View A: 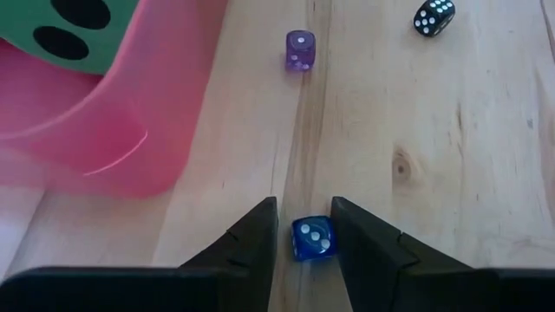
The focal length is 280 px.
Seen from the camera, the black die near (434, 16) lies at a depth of 138mm.
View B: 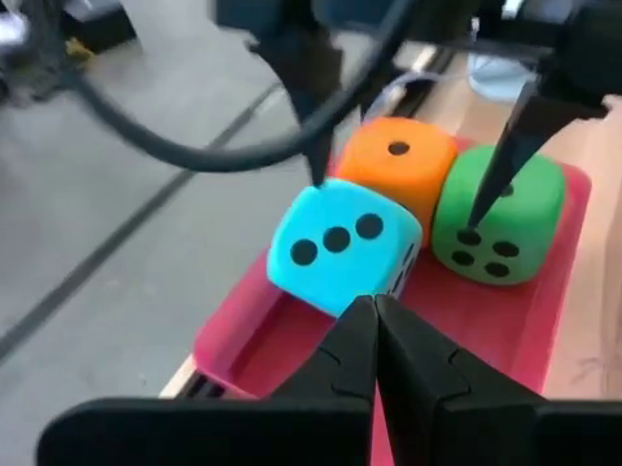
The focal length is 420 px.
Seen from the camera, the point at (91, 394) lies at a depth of 1221mm.
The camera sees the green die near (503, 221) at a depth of 267mm.
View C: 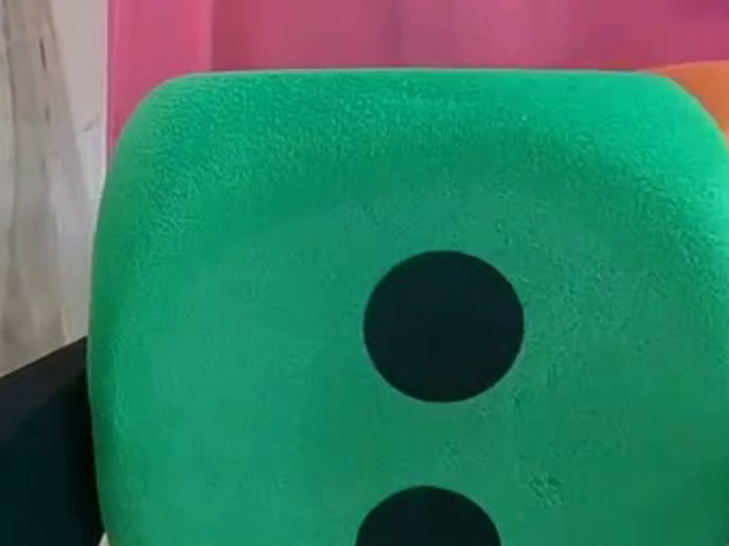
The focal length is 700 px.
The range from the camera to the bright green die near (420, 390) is 76mm.
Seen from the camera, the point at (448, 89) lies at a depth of 70mm.
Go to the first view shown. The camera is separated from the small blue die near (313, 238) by 98mm.
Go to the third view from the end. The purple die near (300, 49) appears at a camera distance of 125mm.
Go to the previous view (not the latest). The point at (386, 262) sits 249mm from the camera.
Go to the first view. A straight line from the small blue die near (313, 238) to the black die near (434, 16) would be 125mm long.
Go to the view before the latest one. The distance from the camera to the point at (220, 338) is 276mm.
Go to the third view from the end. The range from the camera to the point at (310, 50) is 127mm.
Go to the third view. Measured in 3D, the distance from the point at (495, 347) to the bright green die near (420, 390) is 9mm.
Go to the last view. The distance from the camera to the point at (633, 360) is 75mm.
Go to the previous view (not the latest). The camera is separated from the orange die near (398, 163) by 304mm.
